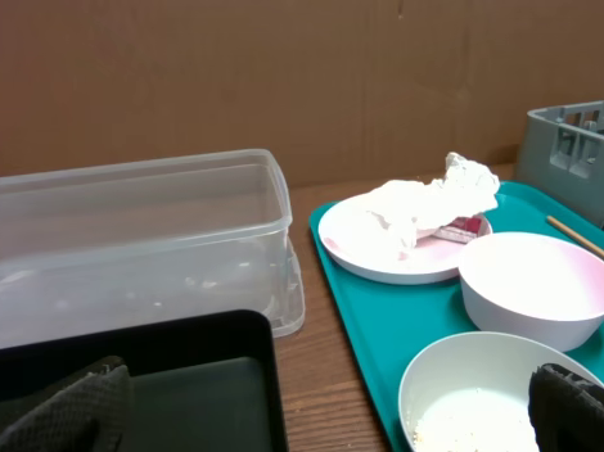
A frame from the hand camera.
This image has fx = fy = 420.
Prompt: How far ahead of the fingertips is the white bowl at (x=541, y=288), measured along the gripper's pointing direction? I need it in inches. Roughly is fine. Tell me briefly.
Response: Roughly 9 inches.

Prompt: Exercise: find the lateral displacement from the fingertips to the white bowl at (x=541, y=288). I need it in inches. Roughly is fine. Tell me briefly.
Response: For the white bowl at (x=541, y=288): 7 inches right.

